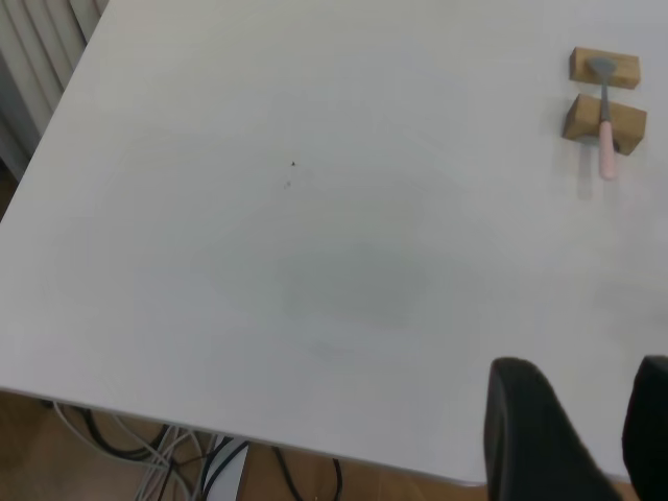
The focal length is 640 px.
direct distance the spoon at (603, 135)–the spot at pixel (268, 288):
0.31 m.
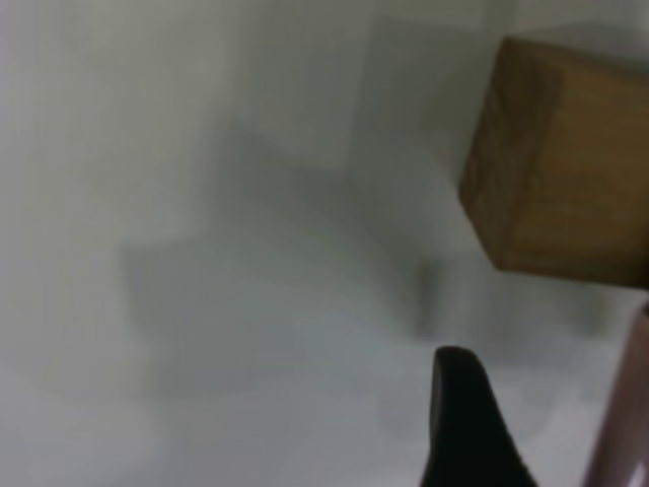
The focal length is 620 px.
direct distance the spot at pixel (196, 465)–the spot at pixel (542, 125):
0.12 m.
